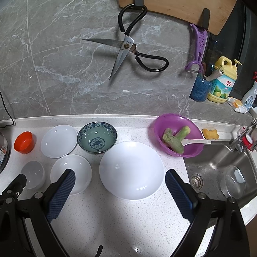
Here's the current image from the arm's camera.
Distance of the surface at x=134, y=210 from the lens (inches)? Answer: Looks like 11.6 in.
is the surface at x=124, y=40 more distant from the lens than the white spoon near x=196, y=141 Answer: No.
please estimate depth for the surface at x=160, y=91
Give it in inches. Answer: Depth: 16.4 in.
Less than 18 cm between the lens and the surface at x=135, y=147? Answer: No.
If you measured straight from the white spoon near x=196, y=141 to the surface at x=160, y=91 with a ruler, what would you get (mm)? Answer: Straight line: 237 mm.
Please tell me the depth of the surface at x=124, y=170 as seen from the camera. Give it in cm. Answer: Its depth is about 38.3 cm.
